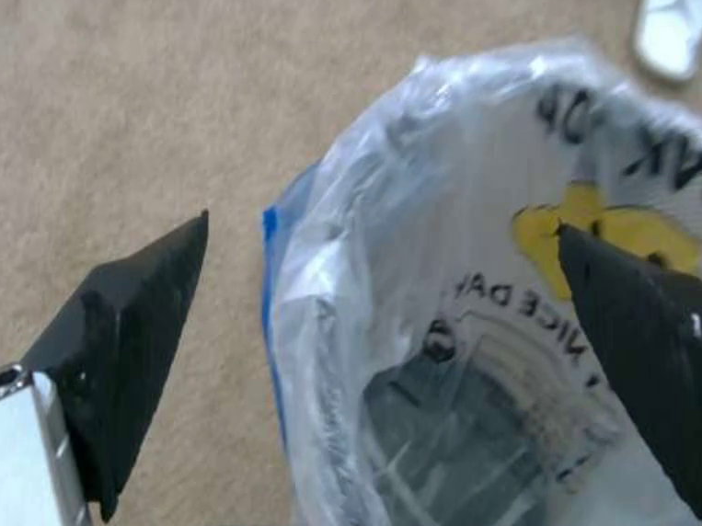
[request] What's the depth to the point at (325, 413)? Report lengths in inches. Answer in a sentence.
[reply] From the lens, the point at (325, 413) is about 6.8 inches away.
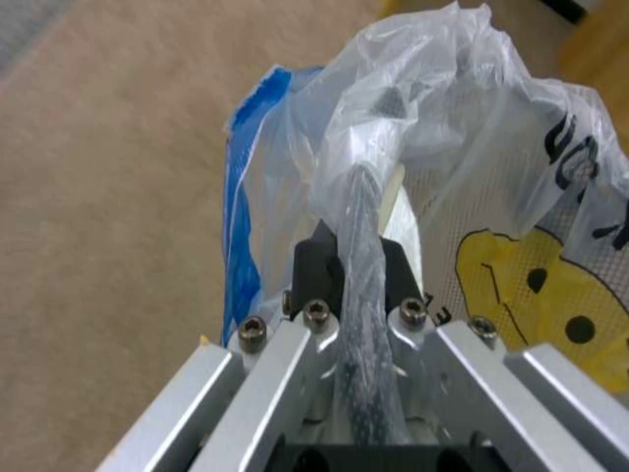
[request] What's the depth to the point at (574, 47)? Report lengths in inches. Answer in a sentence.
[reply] From the lens, the point at (574, 47) is about 43.9 inches away.
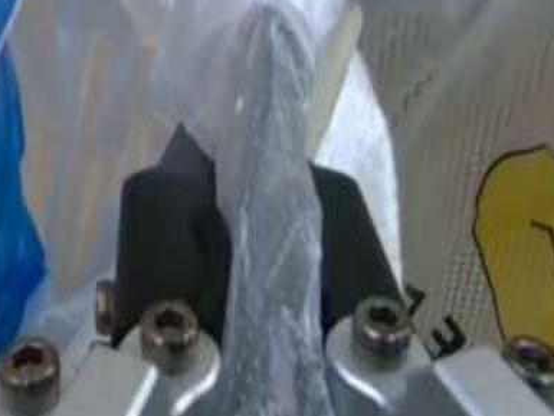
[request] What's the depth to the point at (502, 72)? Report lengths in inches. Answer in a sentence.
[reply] From the lens, the point at (502, 72) is about 8.0 inches away.
